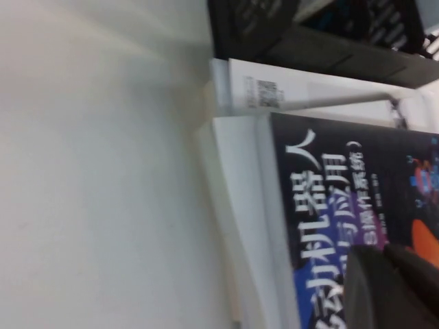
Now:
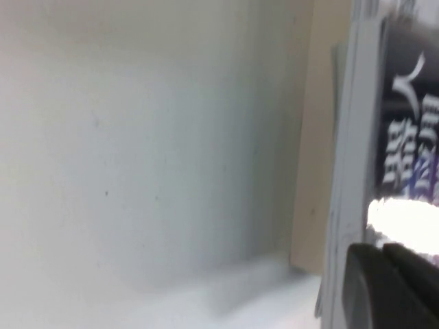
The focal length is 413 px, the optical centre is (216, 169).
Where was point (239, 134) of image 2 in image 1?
[154, 221]
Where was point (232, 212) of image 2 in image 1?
[157, 283]
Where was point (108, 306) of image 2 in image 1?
out of view
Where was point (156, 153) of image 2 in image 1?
[75, 245]
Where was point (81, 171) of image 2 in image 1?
[13, 266]
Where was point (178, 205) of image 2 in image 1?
[101, 283]
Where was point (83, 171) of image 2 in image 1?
[14, 266]
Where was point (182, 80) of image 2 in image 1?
[93, 191]
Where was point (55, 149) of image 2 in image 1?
out of view
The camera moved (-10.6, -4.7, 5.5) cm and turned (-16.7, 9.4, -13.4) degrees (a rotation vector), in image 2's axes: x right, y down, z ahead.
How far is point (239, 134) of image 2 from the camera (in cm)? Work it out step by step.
Match in image 1: (154, 221)
Lens distortion: small
Corrected for the turn = (154, 221) rotated by (16.7, -9.4, 13.4) degrees = (85, 75)
Shift in x = 85 - 239 = -154 px
Pixels from centre = 85 - 216 = -131 px
Depth = (focal length × move right - pixels from centre × move ahead) / shift = (413 × (-10.6) - (-131) × 5.5) / (-154) = (-4377.8 - (-720.5)) / (-154) = -3657.3 / (-154) = 23.7 cm
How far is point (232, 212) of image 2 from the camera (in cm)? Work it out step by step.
Match in image 1: (157, 283)
Lens distortion: small
Corrected for the turn = (157, 283) rotated by (16.7, -9.4, 13.4) degrees = (77, 138)
Shift in x = 77 - 232 = -155 px
Pixels from centre = 77 - 216 = -139 px
Depth = (focal length × move right - pixels from centre × move ahead) / shift = (413 × (-10.6) - (-139) × 5.5) / (-155) = (-4377.8 - (-764.5)) / (-155) = -3613.3 / (-155) = 23.3 cm
